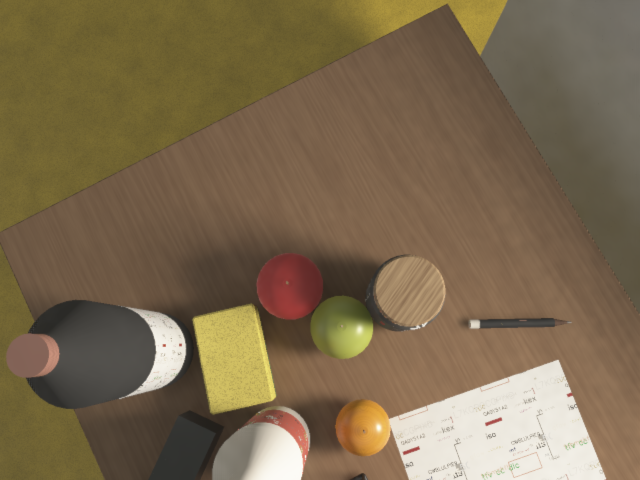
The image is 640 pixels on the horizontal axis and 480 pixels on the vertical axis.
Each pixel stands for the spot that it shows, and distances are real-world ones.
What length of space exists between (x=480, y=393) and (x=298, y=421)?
215 millimetres

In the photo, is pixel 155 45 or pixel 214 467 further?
pixel 155 45

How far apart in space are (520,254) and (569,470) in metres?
0.25

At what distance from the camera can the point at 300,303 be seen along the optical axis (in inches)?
26.63

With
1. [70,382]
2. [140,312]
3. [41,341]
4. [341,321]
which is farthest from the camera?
[341,321]

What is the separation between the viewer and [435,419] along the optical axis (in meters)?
0.71

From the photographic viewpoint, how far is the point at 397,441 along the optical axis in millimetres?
709

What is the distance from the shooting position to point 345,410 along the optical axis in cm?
67.7

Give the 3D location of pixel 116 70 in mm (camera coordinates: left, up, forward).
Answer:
(480, 400, 1459)

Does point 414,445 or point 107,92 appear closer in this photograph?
point 414,445

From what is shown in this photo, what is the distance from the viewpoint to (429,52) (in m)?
0.79

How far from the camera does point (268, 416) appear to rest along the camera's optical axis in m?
0.62

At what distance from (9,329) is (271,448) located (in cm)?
107.0

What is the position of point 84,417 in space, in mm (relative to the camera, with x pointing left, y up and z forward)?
(276, -208, 724)

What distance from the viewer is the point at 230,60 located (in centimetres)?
145.5

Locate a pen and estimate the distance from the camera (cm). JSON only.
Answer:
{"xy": [515, 323], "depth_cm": 71.7}

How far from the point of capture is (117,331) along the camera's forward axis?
500 mm

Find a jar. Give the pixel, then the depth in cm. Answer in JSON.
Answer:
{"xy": [405, 293], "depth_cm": 61.4}

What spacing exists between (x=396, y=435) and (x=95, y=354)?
1.236 ft
